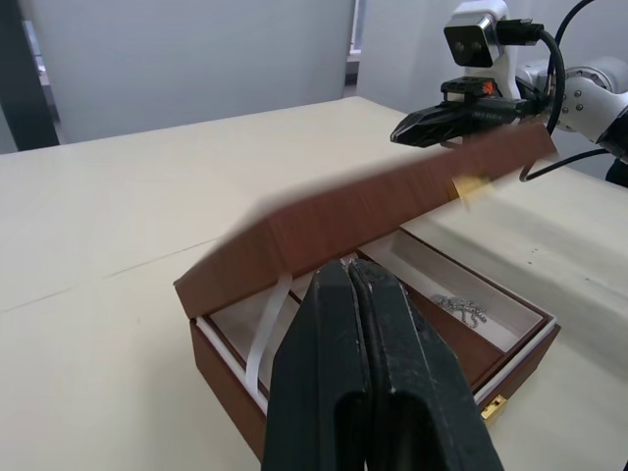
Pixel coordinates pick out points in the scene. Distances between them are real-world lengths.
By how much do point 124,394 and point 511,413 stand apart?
0.29 m

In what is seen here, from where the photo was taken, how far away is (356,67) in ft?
3.54

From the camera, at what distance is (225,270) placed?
20.9 cm

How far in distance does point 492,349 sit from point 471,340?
1.4 centimetres

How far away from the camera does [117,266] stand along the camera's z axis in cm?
37.7

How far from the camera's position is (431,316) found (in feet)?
0.93

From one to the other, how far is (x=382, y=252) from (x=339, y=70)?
0.79m

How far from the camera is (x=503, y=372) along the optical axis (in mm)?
248

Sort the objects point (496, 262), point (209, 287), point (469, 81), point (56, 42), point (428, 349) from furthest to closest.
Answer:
1. point (56, 42)
2. point (496, 262)
3. point (469, 81)
4. point (209, 287)
5. point (428, 349)

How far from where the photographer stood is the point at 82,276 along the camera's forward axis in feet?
1.19

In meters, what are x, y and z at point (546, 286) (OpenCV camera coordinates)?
(0.247, 0.056, 0.408)

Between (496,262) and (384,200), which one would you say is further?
(496,262)

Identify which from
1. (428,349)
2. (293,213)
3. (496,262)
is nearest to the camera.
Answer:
(428,349)

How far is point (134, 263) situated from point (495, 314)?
33.6 cm

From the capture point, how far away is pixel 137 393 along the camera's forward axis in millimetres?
275

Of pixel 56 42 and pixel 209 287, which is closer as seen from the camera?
pixel 209 287

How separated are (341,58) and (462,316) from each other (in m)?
0.87

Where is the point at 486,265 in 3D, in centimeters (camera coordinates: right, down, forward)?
(19.1, 3.5, 42.7)

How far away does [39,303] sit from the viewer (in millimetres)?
331

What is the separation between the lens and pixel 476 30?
299 mm

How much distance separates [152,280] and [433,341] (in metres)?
0.35

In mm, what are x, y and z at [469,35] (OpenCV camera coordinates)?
(125, -159, 308)

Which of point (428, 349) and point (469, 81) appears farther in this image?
point (469, 81)
